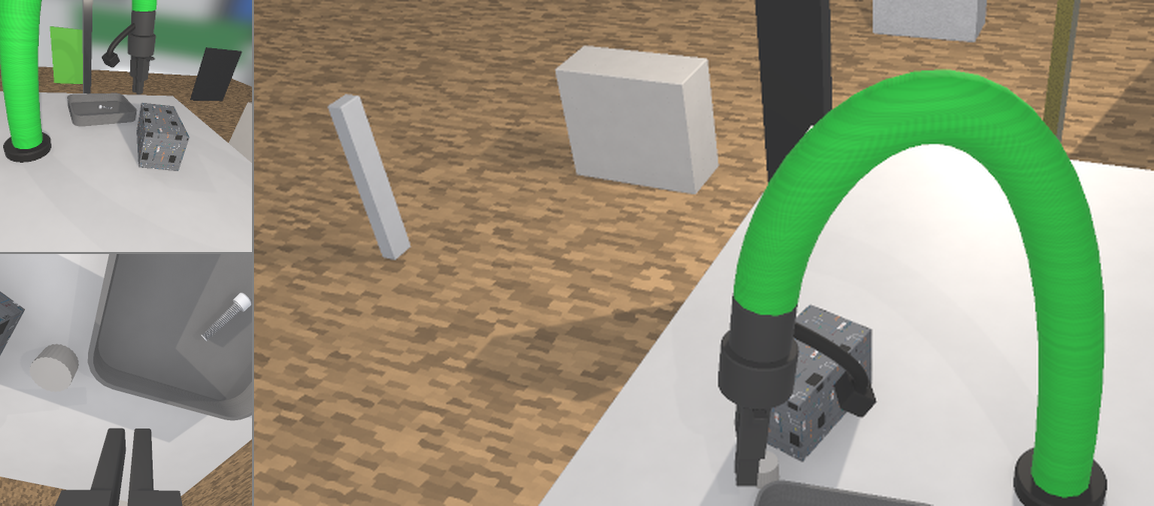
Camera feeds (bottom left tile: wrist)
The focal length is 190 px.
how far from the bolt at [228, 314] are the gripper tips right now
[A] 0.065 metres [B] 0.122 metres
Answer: B
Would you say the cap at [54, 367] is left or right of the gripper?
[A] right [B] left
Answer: B
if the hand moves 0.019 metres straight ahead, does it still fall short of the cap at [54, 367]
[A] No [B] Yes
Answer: B
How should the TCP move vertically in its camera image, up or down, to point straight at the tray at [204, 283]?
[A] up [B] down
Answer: A
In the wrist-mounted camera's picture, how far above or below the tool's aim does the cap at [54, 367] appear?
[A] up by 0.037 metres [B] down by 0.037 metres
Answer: A
